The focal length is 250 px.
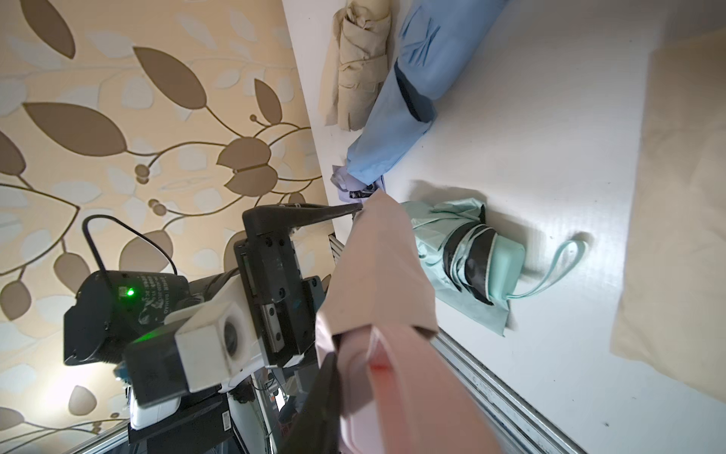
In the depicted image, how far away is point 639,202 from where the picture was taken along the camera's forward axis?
6.08 inches

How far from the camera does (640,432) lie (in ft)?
0.641

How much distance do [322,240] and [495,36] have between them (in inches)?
29.36

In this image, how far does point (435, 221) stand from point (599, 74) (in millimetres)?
166

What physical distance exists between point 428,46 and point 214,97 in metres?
0.631

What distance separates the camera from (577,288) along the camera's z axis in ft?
0.662

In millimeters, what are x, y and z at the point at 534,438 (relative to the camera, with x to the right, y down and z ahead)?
(189, 230, 289)

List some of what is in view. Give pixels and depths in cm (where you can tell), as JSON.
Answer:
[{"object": "pink umbrella", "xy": [366, 377]}, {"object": "crinkled beige umbrella", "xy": [361, 59], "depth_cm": 31.1}]

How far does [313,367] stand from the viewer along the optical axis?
0.700 ft

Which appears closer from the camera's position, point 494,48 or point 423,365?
point 423,365

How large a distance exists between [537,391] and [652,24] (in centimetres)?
29.9

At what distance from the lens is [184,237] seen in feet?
2.219

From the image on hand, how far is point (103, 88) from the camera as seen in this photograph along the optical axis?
0.543 meters

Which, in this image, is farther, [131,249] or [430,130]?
[131,249]

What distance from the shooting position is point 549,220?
20.4cm

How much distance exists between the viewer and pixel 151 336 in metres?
0.137

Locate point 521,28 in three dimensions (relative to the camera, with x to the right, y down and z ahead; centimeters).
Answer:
(10.8, -12.9, 18.1)
